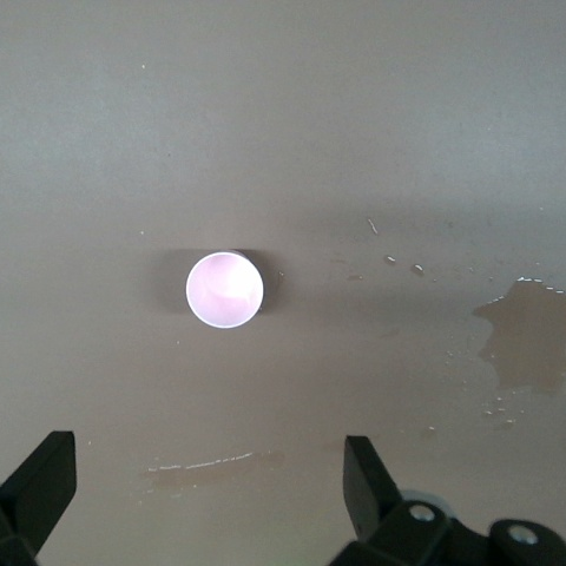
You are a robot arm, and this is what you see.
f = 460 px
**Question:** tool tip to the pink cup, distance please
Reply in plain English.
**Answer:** About 37.0 cm from the pink cup.

